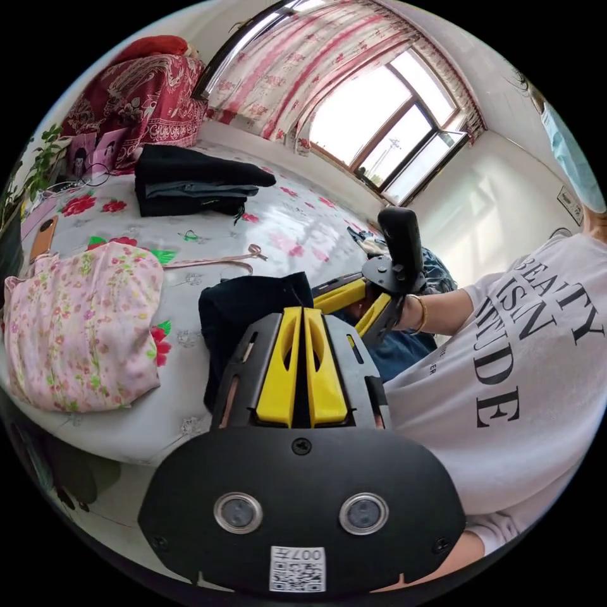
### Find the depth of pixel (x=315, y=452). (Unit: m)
Roughly 0.045 m.

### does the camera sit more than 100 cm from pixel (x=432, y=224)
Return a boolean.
true

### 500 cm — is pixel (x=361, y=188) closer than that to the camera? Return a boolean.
true

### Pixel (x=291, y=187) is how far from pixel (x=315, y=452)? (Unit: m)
Estimated: 1.990 m.

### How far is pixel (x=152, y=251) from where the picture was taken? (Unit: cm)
The camera is 37.5 cm from pixel (x=152, y=251).

